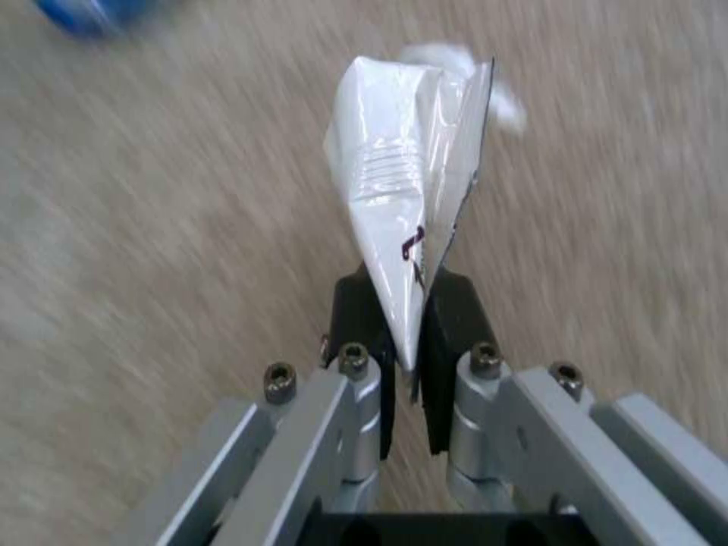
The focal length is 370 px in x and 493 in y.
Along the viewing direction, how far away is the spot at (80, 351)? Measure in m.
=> 0.184m or so.
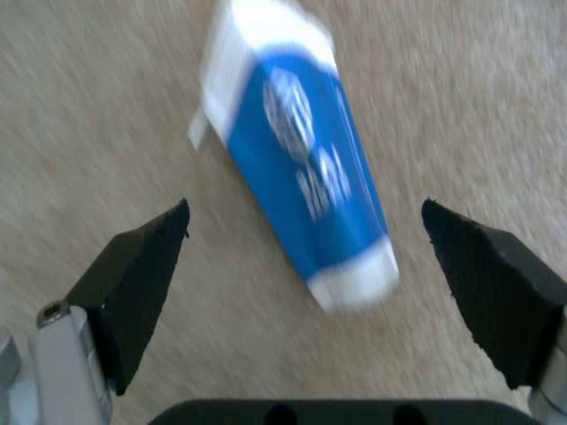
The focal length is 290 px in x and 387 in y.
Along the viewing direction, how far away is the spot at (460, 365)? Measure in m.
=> 0.222m or so.
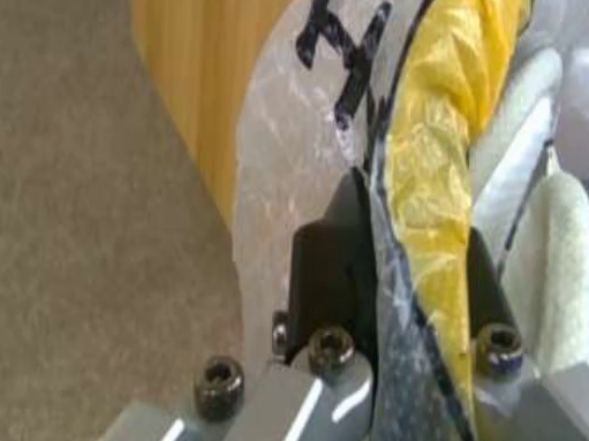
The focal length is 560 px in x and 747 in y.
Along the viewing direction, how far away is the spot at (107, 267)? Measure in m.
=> 0.552m or so.
